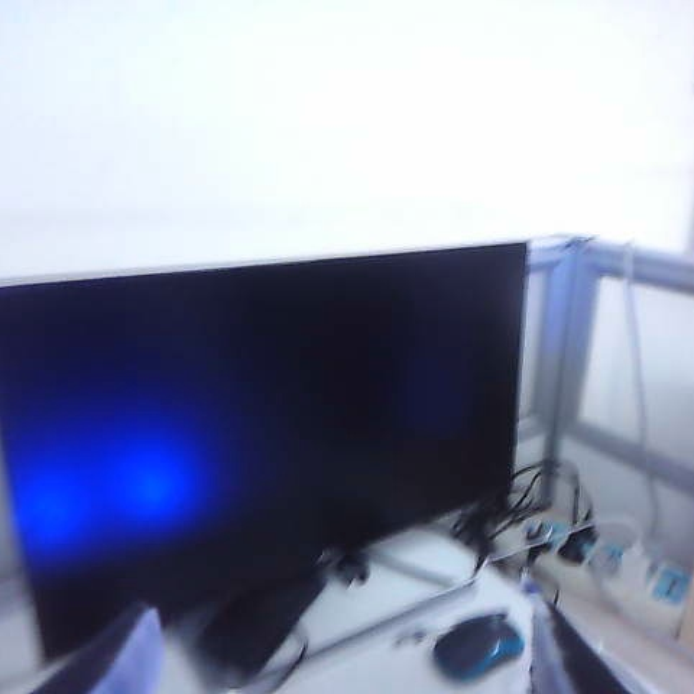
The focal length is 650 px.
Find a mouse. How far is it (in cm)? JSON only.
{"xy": [480, 644], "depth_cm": 66.9}
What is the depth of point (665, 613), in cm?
81.1
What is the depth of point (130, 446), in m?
0.542
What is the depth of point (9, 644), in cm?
62.3
